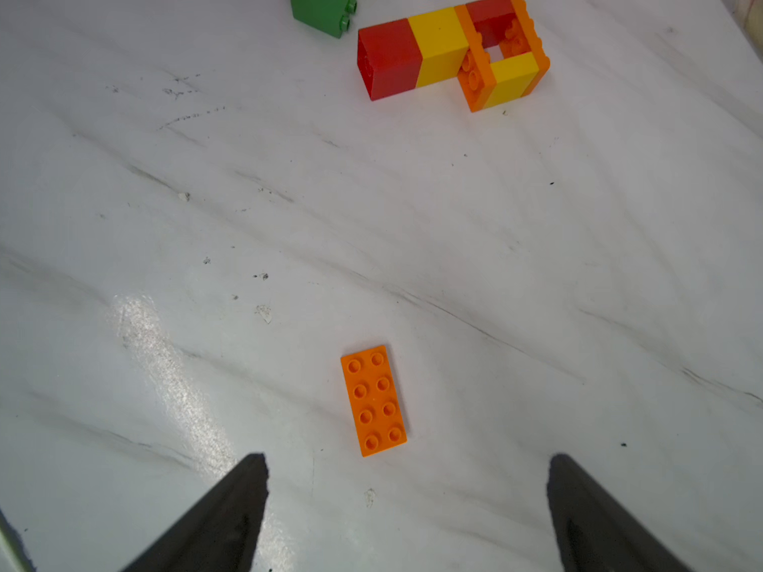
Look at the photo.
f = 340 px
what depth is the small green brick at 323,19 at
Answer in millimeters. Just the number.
256
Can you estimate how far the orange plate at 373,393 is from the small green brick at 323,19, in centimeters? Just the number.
26.2
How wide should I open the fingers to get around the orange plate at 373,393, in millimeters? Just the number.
32
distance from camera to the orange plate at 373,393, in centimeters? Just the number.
23.2
